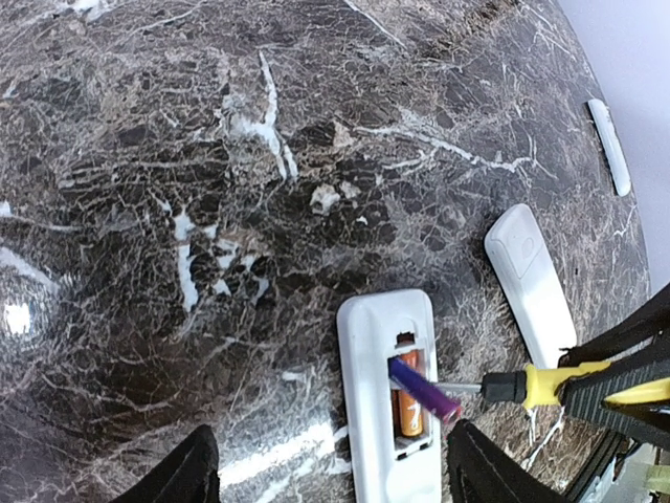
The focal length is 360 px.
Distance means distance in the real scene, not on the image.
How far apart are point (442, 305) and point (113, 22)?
9.02 inches

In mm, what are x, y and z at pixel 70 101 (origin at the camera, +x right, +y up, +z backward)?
(-109, 65, -117)

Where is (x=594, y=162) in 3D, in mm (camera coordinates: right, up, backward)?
(336, 113, -355)

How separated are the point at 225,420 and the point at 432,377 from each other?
0.325ft

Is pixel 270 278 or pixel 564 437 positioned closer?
pixel 270 278

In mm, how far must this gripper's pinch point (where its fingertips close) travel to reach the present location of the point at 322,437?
67

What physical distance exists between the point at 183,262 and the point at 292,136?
7.7 cm

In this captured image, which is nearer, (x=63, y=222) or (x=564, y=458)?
(x=63, y=222)

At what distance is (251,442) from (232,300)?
0.204 feet

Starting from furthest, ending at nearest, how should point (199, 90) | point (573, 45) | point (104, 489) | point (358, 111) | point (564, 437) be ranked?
point (573, 45) → point (564, 437) → point (358, 111) → point (199, 90) → point (104, 489)

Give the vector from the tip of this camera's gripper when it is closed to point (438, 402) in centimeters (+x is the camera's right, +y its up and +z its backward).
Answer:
(4.1, -0.4, -3.3)

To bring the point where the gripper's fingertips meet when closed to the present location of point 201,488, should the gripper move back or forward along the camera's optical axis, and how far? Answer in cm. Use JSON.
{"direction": "back", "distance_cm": 2.2}

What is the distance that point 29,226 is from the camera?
107mm

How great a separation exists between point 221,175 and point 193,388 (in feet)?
0.291

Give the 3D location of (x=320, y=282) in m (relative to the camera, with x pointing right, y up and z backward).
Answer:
(-0.002, -0.013, -0.162)

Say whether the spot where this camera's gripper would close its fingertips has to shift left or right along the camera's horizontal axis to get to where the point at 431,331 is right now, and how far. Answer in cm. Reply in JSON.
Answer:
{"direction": "right", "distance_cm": 4.9}

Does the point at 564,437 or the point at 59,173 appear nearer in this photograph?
the point at 59,173

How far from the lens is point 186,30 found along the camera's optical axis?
14.5 cm

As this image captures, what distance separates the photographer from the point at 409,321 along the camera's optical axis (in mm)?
157

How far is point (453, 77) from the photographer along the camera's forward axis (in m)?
0.232

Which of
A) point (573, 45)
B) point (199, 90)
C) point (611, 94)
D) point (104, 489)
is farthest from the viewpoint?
point (611, 94)

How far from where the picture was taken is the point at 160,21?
13.9 centimetres

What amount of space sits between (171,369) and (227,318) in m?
0.031

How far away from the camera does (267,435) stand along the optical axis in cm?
14.1

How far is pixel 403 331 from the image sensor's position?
154mm

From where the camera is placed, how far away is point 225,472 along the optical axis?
130 millimetres

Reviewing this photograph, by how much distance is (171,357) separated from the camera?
12.8 centimetres
